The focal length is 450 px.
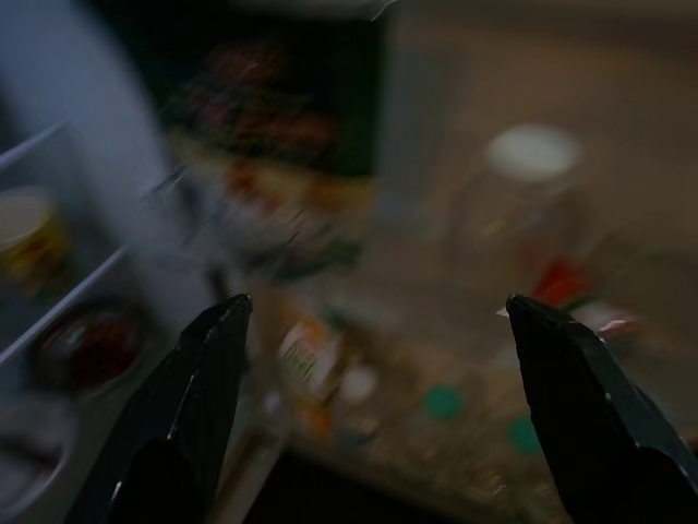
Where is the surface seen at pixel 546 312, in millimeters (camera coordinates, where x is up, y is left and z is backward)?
(-11, -41, -93)

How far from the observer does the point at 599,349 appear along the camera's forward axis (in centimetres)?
7.9

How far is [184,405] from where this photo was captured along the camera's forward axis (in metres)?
0.068

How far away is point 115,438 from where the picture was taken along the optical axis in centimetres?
6.3

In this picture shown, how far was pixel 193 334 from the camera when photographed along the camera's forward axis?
81mm

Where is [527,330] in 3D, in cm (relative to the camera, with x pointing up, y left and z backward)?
(-1.5, -3.8, -9.7)

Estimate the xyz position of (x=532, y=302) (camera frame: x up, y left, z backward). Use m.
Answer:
(-0.010, -0.041, -0.102)

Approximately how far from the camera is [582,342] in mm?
80

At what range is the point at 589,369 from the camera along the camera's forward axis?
0.074 m

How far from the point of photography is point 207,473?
77 millimetres

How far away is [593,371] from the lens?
2.91 inches

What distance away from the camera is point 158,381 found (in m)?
0.072
